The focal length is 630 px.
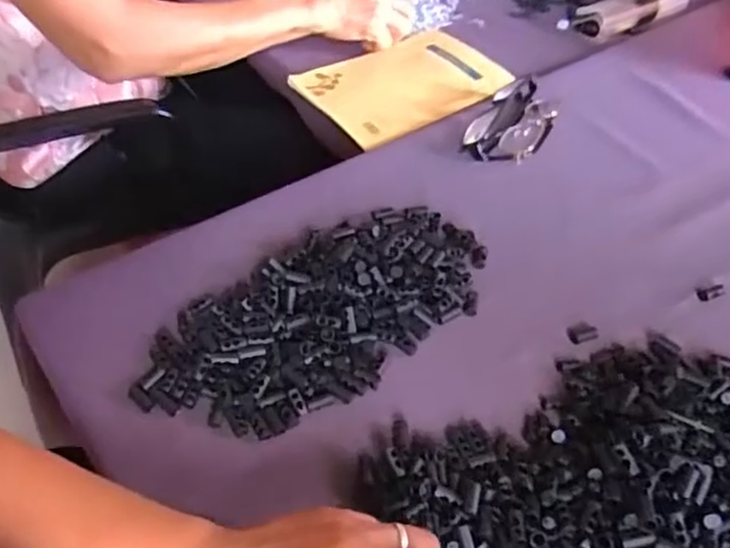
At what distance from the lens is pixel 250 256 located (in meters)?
0.49

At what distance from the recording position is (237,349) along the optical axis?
41.6cm

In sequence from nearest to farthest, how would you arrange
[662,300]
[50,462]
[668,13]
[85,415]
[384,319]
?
1. [50,462]
2. [85,415]
3. [384,319]
4. [662,300]
5. [668,13]

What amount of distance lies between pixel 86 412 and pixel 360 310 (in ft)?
0.64

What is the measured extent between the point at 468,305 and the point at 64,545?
308 millimetres

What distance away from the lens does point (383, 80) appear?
2.259ft

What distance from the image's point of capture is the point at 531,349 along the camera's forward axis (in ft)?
1.51

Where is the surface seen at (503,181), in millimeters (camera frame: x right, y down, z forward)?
(122, -81, 583)

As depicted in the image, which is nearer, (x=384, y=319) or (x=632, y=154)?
(x=384, y=319)

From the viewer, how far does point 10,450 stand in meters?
0.31

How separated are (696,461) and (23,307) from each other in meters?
0.46

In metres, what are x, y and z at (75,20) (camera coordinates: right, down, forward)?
(-0.252, -0.220, 0.541)

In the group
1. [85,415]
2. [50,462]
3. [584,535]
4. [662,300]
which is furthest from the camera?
[662,300]

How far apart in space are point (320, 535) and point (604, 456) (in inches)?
7.42

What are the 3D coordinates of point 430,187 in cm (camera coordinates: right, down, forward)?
(5.5, -7.5, 56.6)

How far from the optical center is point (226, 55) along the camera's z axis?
634mm

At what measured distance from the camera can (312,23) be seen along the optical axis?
0.68 metres

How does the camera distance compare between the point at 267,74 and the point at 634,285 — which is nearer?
the point at 634,285

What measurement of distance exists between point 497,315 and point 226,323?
0.649 ft

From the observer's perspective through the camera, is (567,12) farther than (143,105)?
Yes

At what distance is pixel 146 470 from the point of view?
0.37 meters

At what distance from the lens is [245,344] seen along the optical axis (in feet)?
1.37

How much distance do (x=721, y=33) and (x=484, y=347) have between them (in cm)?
58.5
